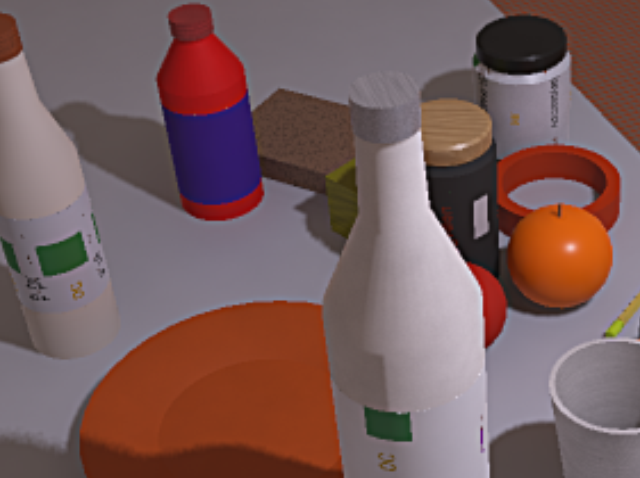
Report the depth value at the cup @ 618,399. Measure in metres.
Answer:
0.769
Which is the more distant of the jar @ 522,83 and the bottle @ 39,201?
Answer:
jar
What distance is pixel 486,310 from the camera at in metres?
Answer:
0.855
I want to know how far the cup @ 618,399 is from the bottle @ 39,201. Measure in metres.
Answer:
0.366
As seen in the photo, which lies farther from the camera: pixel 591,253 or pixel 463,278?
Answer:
pixel 591,253
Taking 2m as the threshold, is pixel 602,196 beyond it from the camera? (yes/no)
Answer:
No.
